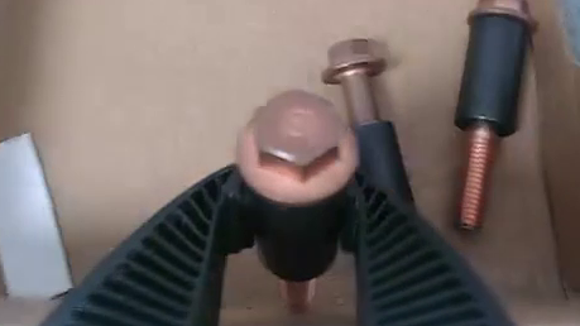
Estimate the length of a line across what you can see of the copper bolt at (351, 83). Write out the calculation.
Real size ≈ 2.3 cm
Edge pixels: (348, 110), (358, 38)
Size in the image = √((358 - 348)² + (110 - 38)²) = 73 px
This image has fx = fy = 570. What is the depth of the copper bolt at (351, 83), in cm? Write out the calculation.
Distance from the camera = focal length · real size / size in the image = 570 · 2.3 / 73 = 18.0 cm
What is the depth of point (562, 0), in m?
0.178
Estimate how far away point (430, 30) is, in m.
0.193
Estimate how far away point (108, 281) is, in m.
0.086
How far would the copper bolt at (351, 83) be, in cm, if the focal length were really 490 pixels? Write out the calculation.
Distance from the camera = focal length · real size / size in the image = 490 · 2.3 / 73 = 15.4 cm
